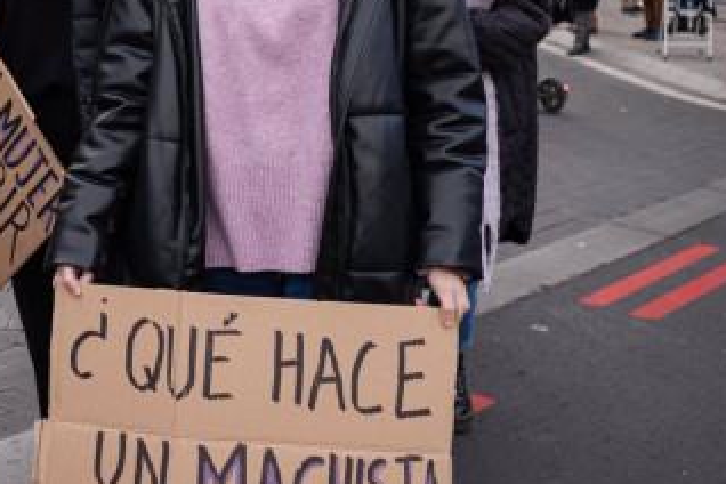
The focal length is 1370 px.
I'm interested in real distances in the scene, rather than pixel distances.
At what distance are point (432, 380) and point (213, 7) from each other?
83cm

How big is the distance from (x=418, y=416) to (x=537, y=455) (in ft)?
7.52

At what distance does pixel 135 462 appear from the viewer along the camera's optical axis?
244cm

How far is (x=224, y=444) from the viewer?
244cm

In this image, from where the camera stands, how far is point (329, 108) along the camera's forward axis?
261cm

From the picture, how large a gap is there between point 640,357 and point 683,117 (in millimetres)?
6718

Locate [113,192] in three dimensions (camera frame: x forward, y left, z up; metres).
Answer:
(2.61, 0.48, 0.09)

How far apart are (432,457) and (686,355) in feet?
11.5

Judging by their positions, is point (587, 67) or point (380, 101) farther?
point (587, 67)

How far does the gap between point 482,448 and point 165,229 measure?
7.65 ft

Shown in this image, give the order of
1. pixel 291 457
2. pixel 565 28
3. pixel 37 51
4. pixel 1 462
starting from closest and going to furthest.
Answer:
pixel 291 457
pixel 37 51
pixel 1 462
pixel 565 28

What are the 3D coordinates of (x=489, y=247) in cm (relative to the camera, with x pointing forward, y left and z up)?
(463, -42, -2)

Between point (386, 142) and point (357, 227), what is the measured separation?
0.56ft

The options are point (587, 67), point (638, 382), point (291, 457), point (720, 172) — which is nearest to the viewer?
point (291, 457)

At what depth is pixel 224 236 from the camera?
2.69 metres

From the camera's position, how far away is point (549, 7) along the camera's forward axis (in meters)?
4.65

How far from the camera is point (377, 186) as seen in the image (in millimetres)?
2587

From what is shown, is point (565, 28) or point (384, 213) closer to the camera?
point (384, 213)

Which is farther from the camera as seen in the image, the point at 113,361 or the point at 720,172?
the point at 720,172

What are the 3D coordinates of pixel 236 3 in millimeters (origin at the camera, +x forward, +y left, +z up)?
(2613, 244, 460)

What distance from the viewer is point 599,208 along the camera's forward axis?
8.40 meters

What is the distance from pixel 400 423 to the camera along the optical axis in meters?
2.44

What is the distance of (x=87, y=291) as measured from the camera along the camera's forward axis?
2.47 meters
